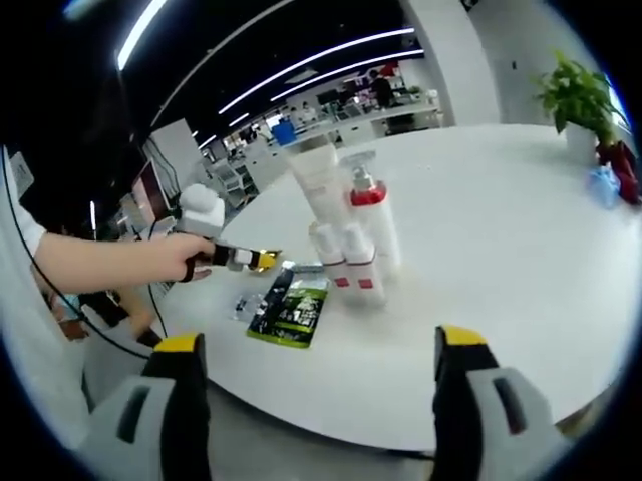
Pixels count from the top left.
distance camera the pump bottle at pixel [372, 215]
Report lengths in millimeters.

It's about 218 mm away.

distance camera the tall tube at pixel [316, 175]
Report lengths in millimeters.

It's about 225 mm away.

distance camera the green-and-black sachet at pixel [291, 311]
Report lengths in millimeters.

It's about 288 mm away.

